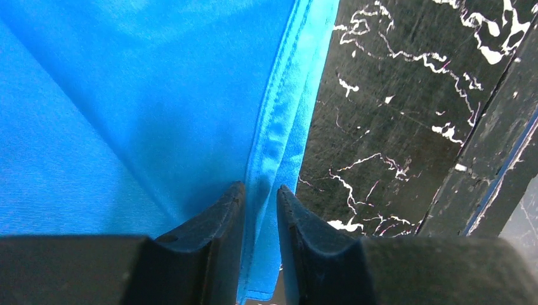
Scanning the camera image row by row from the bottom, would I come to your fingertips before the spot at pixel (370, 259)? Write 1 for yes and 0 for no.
0
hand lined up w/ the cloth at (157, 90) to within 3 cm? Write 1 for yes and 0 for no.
0
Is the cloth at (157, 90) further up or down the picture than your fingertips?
up
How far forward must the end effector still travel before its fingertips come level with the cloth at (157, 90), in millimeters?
26
